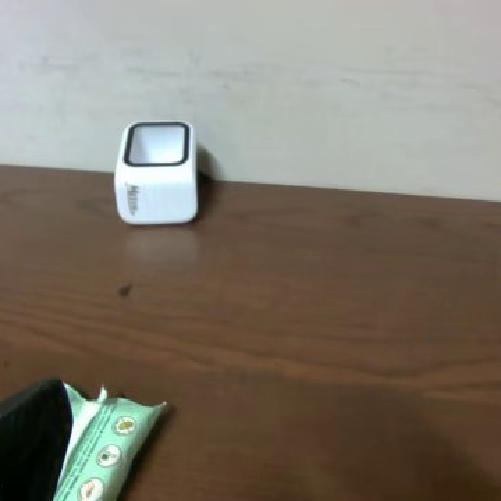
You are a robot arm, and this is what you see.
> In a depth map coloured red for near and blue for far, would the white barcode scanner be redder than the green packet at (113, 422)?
No
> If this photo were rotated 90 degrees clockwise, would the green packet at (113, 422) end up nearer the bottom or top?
Top
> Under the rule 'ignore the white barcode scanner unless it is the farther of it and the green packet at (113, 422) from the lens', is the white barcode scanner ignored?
No
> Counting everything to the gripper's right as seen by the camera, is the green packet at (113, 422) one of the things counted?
No
